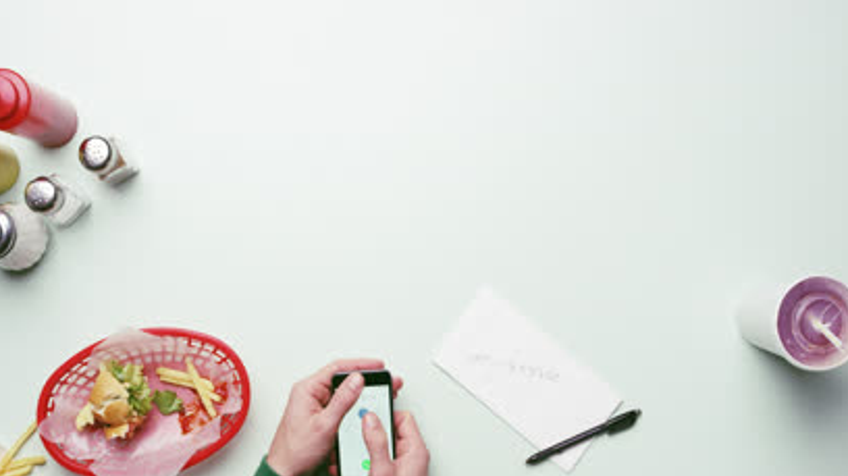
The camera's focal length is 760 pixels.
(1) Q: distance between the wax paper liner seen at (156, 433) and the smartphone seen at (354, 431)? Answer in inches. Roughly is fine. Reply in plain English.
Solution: Between the wax paper liner seen at (156, 433) and the smartphone seen at (354, 431), the distance is 9 in.
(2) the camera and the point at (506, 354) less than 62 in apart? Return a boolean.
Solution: true
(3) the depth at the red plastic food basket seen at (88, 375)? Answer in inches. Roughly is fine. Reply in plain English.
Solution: The z-distance from the camera to the red plastic food basket seen at (88, 375) is 33 in.
